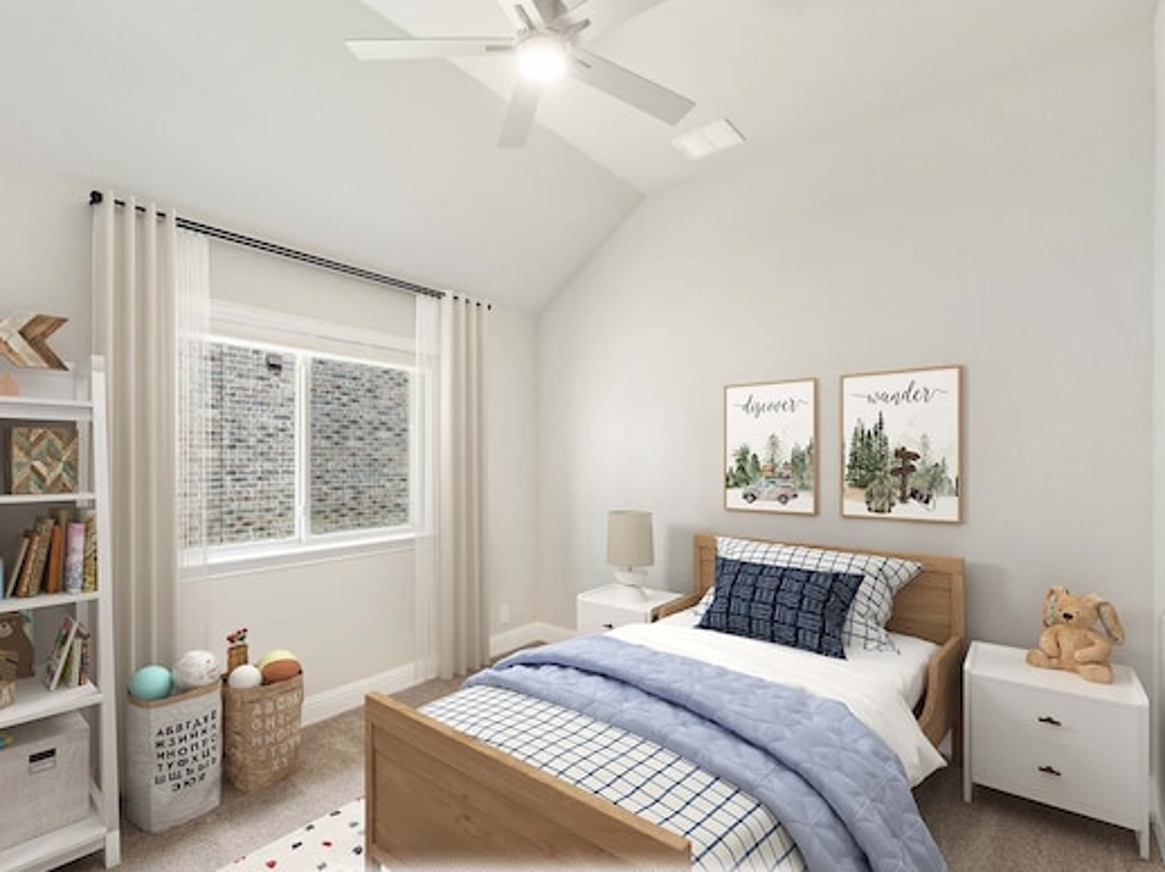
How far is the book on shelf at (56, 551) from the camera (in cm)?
204.1
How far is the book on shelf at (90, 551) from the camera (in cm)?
208.4
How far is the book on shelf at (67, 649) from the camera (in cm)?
206.1
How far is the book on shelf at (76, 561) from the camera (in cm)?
205.5
